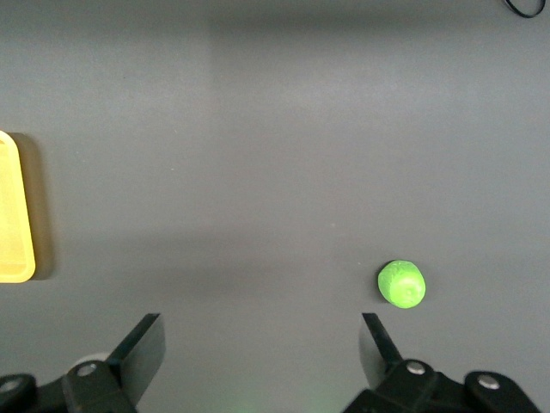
> So how far away from us is pixel (18,46) in this picture (m)? Roughly is fine.
It's about 0.53 metres away.
> am i right that pixel (323,25) is further from camera than pixel (312,335)
No.
> At what distance from the camera does pixel (301,311) appear (m)? Roughly is fine.
The camera is 0.61 metres from pixel (301,311).
> What's the depth to pixel (269,132) (m)? Roughly is fine.
Looks like 0.55 metres.
> how far apart pixel (312,335) and pixel (18,46)
Answer in m. Roughly is fine.
The distance is about 0.70 metres.
> distance from camera to pixel (362,171) (m)? Roughly is fine.
I'd say 0.56 metres.
> Tell me the distance from the camera to pixel (200,205). Answer in m. Roughly is fine.
It's roughly 0.57 metres from the lens.
